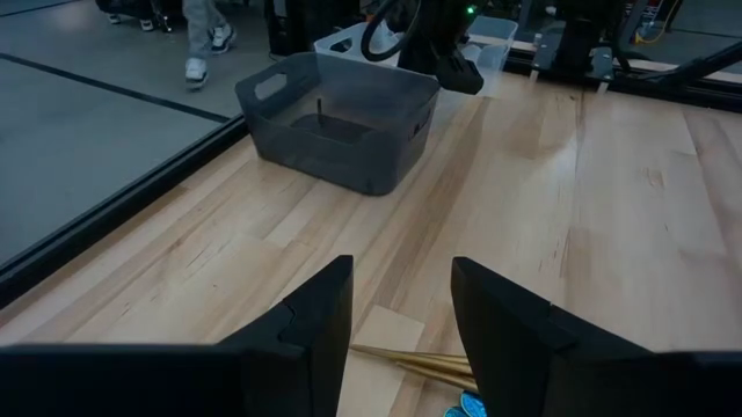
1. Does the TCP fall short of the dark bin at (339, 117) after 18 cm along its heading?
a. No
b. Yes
b. Yes
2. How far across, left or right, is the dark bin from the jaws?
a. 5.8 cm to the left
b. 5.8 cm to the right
a. 5.8 cm to the left
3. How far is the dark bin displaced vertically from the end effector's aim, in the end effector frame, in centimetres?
0.2 cm up
